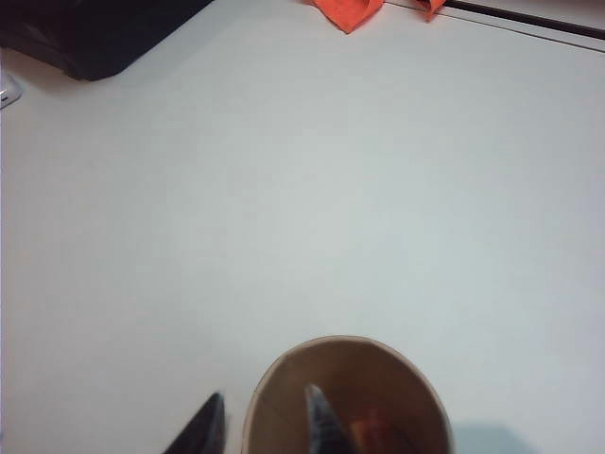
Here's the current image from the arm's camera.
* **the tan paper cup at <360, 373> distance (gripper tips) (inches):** 4
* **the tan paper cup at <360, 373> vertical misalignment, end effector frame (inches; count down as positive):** 3
